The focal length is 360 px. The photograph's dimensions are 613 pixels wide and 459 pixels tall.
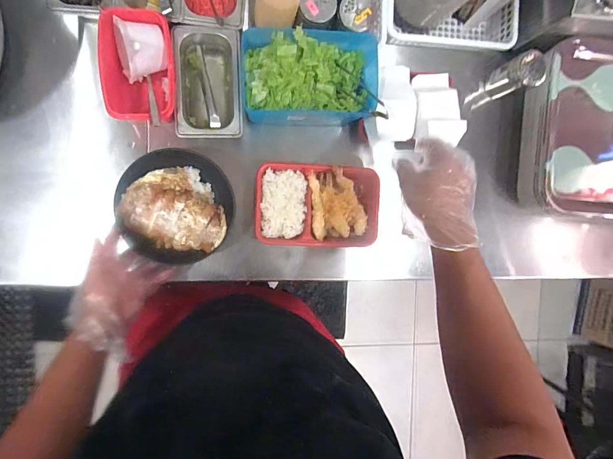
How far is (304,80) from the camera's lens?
58.0cm

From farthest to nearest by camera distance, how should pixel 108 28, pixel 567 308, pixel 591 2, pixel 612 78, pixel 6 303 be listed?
pixel 567 308
pixel 6 303
pixel 612 78
pixel 591 2
pixel 108 28

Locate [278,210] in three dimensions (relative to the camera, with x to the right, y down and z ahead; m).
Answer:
(-0.050, -0.033, 0.623)

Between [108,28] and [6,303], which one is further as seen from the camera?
[6,303]

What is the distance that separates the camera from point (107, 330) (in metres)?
0.459

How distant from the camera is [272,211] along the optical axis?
0.622 meters

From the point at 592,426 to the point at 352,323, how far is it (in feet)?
4.200

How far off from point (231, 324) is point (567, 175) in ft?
2.416

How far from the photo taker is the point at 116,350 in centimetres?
49.7

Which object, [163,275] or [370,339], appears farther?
[370,339]

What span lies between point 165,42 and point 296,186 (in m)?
0.299

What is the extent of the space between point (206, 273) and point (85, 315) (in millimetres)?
221

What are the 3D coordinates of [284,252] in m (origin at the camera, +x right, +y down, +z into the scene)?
(-0.043, 0.043, 0.682)

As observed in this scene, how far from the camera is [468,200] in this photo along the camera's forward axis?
18.81 inches

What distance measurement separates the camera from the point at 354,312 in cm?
156.5

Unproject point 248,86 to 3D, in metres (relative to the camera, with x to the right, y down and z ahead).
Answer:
(-0.093, -0.227, 0.571)

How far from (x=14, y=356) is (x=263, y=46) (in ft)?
5.444

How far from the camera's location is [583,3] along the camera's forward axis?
2.031 feet

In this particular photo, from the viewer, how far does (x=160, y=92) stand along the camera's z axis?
588 millimetres

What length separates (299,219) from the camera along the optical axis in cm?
63.2

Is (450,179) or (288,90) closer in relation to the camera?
(450,179)

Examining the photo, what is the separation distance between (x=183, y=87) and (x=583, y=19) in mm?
689

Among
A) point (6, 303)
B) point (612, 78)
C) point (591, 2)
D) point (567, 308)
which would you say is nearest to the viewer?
point (591, 2)
